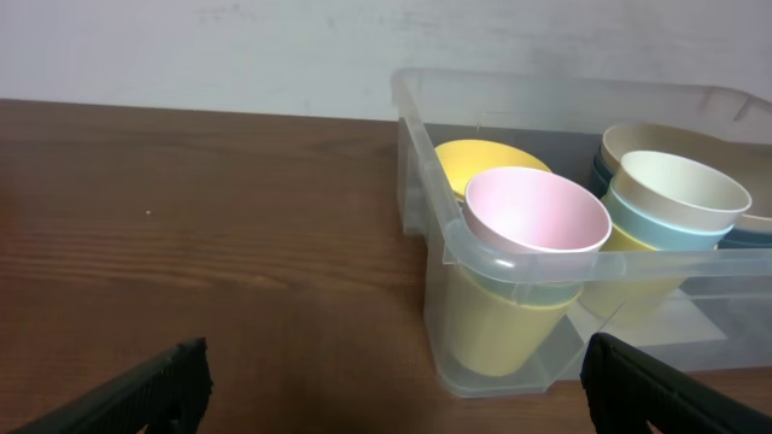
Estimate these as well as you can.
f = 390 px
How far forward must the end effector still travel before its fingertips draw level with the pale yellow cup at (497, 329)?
around 3.8 in
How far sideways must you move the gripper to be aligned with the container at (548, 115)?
right: 6.7 in
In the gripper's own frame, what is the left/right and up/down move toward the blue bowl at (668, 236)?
right: 7.0 in, down: 1.8 in
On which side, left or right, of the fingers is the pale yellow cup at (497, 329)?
right
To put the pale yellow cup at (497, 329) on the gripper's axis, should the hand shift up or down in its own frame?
down
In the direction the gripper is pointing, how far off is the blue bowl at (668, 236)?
around 5.7 in
